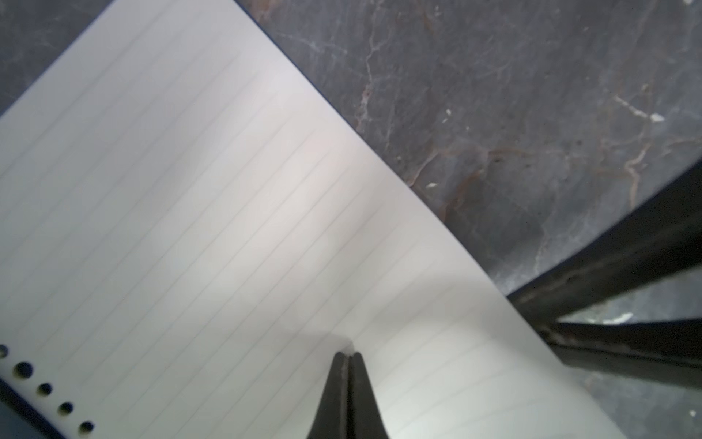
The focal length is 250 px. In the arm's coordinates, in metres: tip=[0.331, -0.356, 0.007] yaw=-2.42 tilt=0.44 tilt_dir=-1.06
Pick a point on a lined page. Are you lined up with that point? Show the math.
Lined page: pixel (218, 246)
Spot straight below the gripper: (348, 359)
Offset right in the image ≈ -0.049 m
Offset up in the image ≈ 0.042 m
Image right, in the arm's axes = (cos(yaw), sin(yaw)) = (cos(-2.42), sin(-2.42)) = (-0.751, -0.661)
Image up, in the arm's axes = (-sin(yaw), cos(yaw)) = (0.661, -0.751)
Move = offset right · image right + offset up · image up = -0.049 · (-0.751, -0.661) + 0.042 · (0.661, -0.751) = (0.065, 0.001) m
New position = tip + move = (0.331, -0.356) + (0.065, 0.001) = (0.396, -0.355) m
Length of the move = √(0.065² + 0.001²) = 0.065 m
Lined up (within 0.02 m)? 0.065 ≥ 0.02, so no
